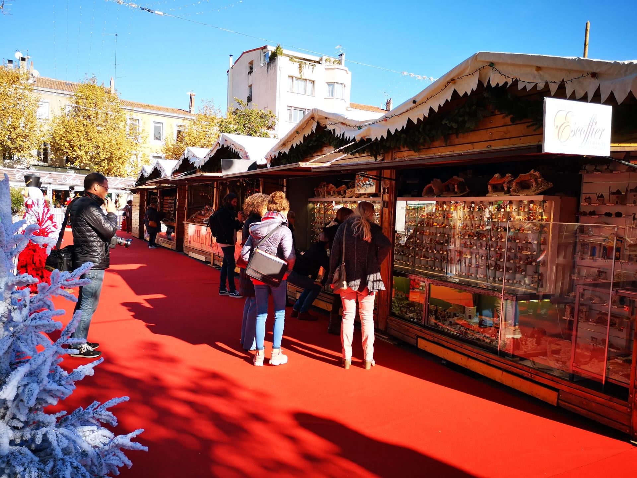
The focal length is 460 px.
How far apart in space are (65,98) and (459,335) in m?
43.0

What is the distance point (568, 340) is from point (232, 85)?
1645 inches

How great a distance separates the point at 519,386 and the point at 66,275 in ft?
13.4

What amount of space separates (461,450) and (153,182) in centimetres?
1518

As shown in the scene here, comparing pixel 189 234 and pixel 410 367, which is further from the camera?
pixel 189 234

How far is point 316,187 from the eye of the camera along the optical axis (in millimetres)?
10039

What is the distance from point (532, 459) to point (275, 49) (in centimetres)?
3638

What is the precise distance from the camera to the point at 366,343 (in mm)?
4930

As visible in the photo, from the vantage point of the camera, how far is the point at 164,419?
11.8 feet

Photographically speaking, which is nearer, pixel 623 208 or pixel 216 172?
pixel 623 208

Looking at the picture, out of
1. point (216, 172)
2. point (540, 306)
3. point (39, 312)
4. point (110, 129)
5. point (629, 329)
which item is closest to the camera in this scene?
point (39, 312)

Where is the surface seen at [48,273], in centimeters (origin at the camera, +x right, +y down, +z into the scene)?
(-368, 47, 632)

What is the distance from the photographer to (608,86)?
11.9ft

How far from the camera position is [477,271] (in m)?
5.47

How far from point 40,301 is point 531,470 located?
3.13m

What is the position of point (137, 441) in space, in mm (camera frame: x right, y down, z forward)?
(-1273, 1427, 3260)

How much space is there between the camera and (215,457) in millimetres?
3102

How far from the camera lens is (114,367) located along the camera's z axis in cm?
463

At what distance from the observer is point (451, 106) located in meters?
5.59

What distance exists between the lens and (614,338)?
3.91 meters

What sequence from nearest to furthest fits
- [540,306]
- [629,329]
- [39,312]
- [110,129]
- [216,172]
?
[39,312] → [629,329] → [540,306] → [216,172] → [110,129]

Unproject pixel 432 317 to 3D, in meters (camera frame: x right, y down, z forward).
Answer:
(1.40, 0.97, 5.70)

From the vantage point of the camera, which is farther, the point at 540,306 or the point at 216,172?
the point at 216,172
